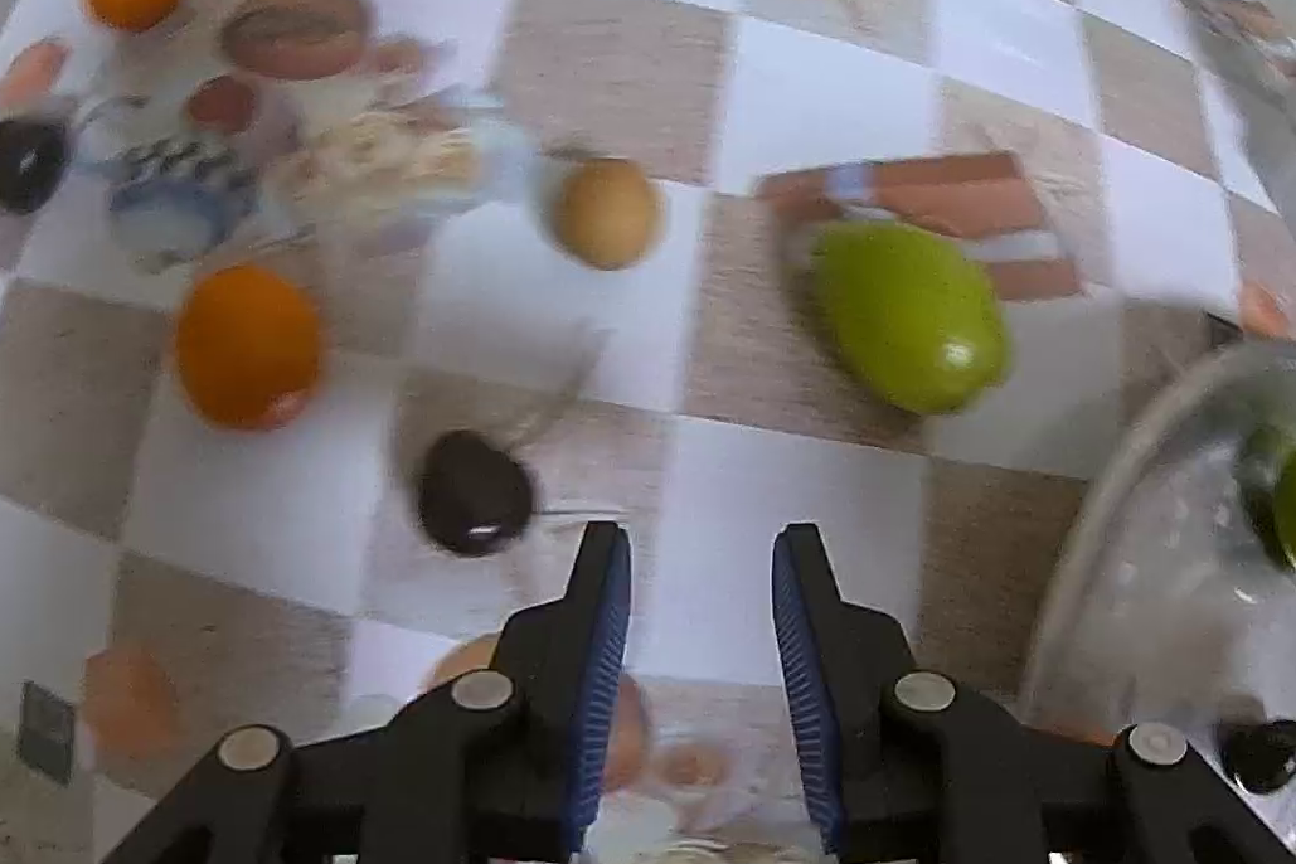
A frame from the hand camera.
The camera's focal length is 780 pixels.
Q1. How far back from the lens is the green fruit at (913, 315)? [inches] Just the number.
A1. 6.7

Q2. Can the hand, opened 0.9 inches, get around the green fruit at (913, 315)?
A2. no

